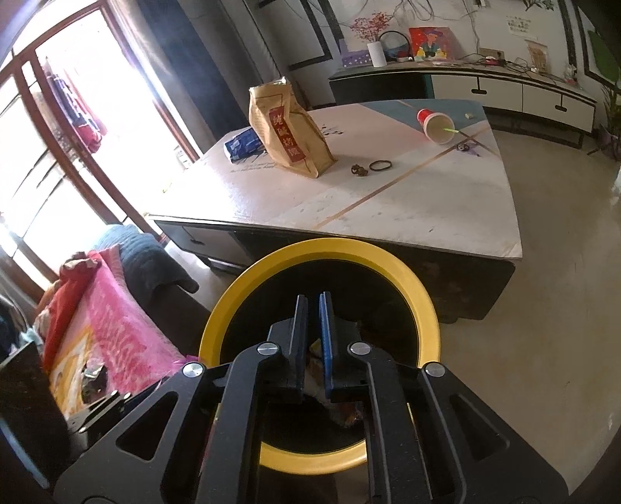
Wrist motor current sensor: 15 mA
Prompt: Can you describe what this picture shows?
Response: A black gripper is held over a yellow-rimmed bin in a living room, with a table holding a brown paper bag and a cup behind it and a long low cabinet along the wall.

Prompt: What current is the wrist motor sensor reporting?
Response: The wrist motor sensor is reporting 15 mA.

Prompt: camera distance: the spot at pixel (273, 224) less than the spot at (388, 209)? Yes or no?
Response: no

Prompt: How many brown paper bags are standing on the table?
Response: Just one

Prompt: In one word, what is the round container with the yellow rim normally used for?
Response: Trash

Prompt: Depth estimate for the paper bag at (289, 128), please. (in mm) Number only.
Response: 472

